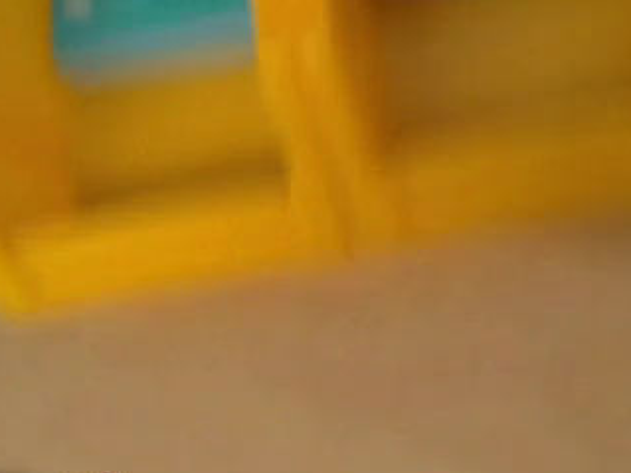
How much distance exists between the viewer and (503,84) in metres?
0.26

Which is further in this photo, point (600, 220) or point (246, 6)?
point (246, 6)

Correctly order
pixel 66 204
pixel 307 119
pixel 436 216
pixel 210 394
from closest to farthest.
pixel 307 119
pixel 436 216
pixel 210 394
pixel 66 204

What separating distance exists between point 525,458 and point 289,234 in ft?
0.32

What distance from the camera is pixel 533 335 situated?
9.43 inches

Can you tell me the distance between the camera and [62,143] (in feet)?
0.96

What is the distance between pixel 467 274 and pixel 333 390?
0.190 ft

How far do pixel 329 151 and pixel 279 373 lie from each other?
0.08 metres

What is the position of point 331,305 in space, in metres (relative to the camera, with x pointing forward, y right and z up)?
(0.259, 0.006, -0.023)

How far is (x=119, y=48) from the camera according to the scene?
0.29m

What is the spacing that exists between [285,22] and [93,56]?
0.12 m

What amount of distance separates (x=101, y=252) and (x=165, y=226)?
0.077ft

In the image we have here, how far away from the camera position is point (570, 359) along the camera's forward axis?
9.24 inches

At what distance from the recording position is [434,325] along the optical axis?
24.9 cm

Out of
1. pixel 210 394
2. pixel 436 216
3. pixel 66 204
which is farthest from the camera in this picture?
pixel 66 204

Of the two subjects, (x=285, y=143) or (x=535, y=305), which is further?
(x=535, y=305)

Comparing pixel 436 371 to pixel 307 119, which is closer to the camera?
pixel 307 119

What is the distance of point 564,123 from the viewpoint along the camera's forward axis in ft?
0.68

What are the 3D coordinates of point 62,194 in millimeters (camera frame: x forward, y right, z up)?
(287, -90, 15)

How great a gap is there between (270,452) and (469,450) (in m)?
0.07

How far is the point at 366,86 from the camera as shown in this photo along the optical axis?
0.764 feet

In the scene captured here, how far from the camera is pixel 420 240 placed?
25.5 cm

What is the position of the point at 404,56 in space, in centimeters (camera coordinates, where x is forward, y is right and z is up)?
(26.9, 3.1, 6.2)
